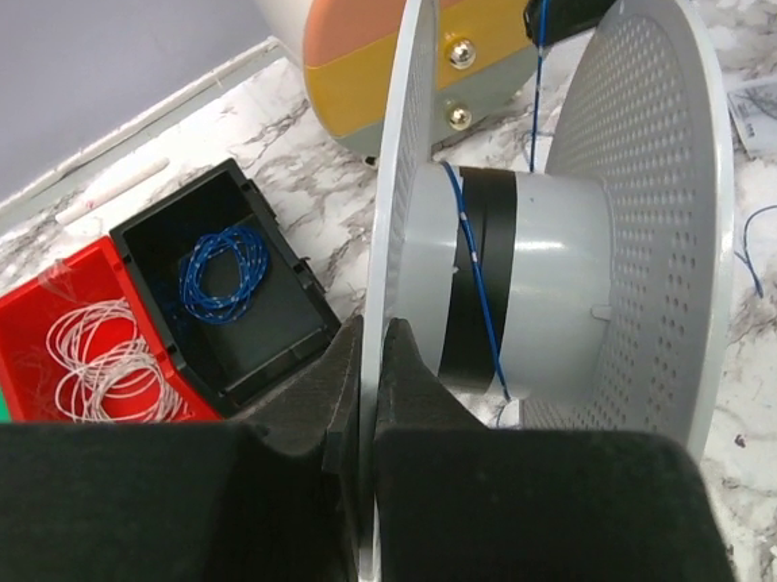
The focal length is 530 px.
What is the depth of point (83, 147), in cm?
57.1
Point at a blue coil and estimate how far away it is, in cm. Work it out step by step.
Location: (218, 311)
Endpoints: (201, 318), (245, 227)
Apparent span = sqrt((245 - 201)^2 + (318 - 227)^2) = 101 px
Real span ≈ 9.3 cm
Distance = focal length * real span / apparent span = 530 * 9.3 / 101 = 48.8 cm
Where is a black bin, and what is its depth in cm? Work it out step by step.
Location: (237, 359)
Endpoints: (166, 197), (281, 378)
Apparent span = sqrt((281 - 166)^2 + (378 - 197)^2) = 214 px
Real span ≈ 18.0 cm
Distance = focal length * real span / apparent span = 530 * 18.0 / 214 = 44.6 cm
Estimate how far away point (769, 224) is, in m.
0.469
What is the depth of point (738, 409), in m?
0.419
